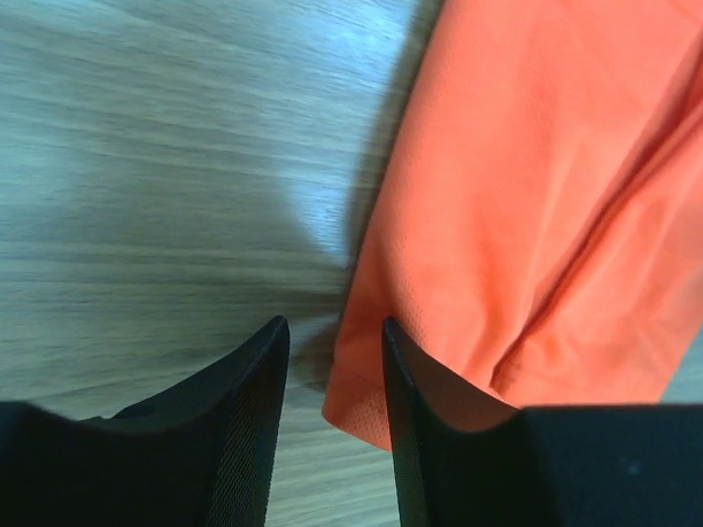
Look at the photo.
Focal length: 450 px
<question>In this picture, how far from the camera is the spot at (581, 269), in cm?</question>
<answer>~18.4 centimetres</answer>
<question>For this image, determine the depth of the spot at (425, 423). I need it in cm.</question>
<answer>~6.3 centimetres</answer>
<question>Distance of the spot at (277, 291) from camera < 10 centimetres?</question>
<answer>no</answer>
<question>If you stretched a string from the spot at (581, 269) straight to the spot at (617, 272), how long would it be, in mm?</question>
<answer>~27 millimetres</answer>
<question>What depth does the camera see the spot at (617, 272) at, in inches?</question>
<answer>~7.8 inches</answer>
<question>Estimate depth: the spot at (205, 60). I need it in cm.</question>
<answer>~11.1 centimetres</answer>
